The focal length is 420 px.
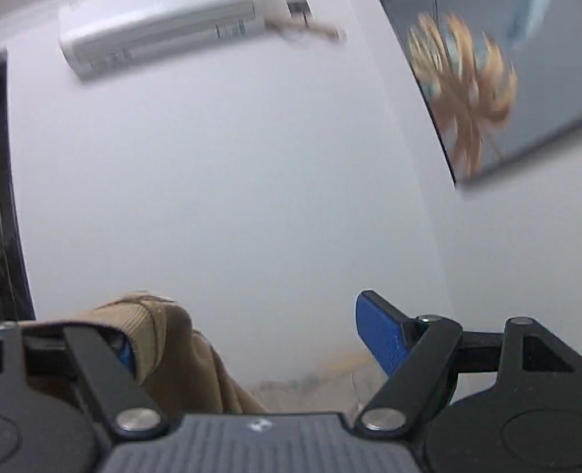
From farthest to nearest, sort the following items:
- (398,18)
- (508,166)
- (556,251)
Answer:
(398,18)
(508,166)
(556,251)

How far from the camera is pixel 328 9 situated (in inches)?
62.48

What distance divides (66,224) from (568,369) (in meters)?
1.664

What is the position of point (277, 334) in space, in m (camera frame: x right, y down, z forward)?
(-0.044, 0.347, 1.462)

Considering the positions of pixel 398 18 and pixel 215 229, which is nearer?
pixel 398 18

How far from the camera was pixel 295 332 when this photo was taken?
4.808 feet

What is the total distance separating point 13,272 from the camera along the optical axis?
1483 millimetres

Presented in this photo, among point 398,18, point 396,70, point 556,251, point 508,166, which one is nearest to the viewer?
point 556,251

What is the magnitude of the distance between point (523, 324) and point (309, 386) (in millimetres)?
1346

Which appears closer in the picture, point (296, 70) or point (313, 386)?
point (313, 386)

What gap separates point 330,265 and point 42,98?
1.367 metres

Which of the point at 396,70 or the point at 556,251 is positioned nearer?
the point at 556,251

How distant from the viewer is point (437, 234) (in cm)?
151.1

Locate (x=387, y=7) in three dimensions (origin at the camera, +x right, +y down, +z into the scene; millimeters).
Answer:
(342, -770, 1253)

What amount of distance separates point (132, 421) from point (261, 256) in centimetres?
143.7

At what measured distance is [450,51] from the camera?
3.320ft

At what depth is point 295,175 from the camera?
152.4 centimetres

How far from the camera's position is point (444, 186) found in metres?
1.349

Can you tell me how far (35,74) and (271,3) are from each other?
108.0cm

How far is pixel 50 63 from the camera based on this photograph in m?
1.489

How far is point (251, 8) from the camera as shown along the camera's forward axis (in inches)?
55.90

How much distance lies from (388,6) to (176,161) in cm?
95.1

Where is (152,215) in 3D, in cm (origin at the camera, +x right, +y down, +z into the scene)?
(-50.6, -7.5, 148.2)
